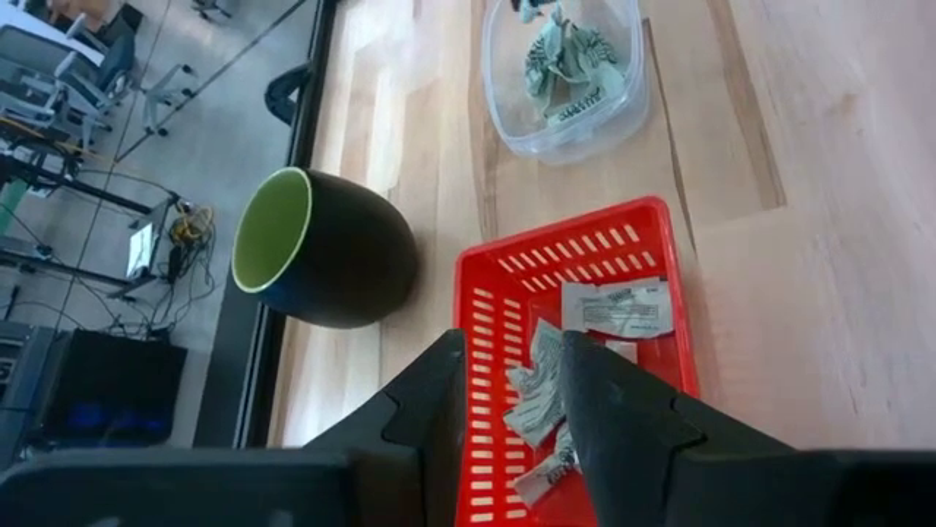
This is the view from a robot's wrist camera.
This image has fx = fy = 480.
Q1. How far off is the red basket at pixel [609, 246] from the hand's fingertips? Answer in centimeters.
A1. 14.0 centimetres

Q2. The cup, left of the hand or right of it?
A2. Left

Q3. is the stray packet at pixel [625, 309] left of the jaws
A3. No

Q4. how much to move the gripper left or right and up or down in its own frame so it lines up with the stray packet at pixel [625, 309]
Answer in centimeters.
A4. 6.8 centimetres right, then 4.8 centimetres down

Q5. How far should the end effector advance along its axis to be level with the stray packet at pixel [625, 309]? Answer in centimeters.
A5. 12.6 centimetres

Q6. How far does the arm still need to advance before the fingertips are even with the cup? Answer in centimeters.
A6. 17.0 centimetres

